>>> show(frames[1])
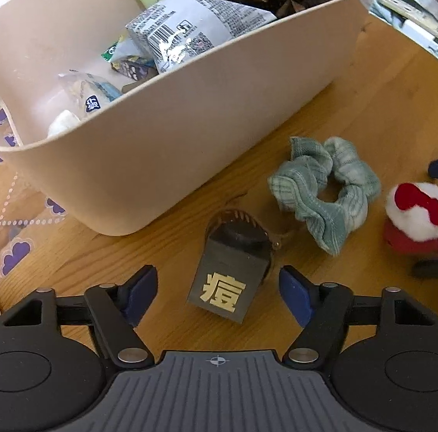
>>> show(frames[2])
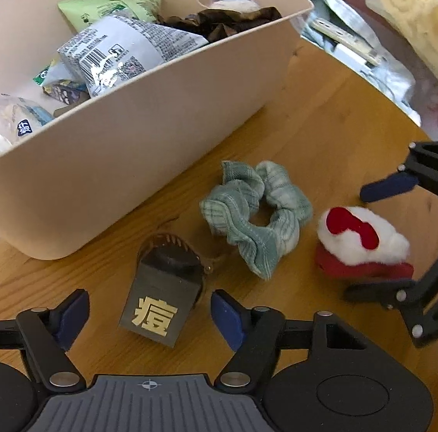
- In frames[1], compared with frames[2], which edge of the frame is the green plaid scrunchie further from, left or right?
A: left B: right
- A
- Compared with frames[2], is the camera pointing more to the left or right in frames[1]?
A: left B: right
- A
